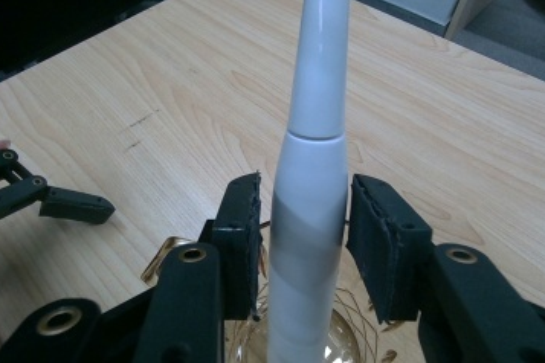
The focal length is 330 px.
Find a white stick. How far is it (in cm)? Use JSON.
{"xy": [310, 191], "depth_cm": 8.5}
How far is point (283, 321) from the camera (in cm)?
10.3
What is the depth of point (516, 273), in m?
0.207
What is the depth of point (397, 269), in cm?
7.2
